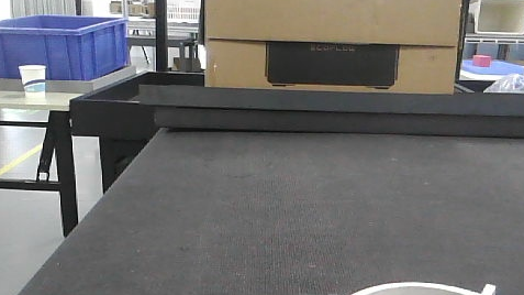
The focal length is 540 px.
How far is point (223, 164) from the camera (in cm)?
79.5
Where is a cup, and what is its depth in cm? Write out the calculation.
Pixel: (32, 74)
Opposite edges: (32, 65), (32, 98)
Apparent size = 98 − 65 = 33 px
Real size ≈ 8.5 cm
Distance from the camera = focal length × real size / apparent size = 540 × 8.5 / 33 = 139.1 cm
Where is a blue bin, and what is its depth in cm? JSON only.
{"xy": [80, 47], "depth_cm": 150.7}
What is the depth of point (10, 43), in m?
1.504
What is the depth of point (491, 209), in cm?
64.2
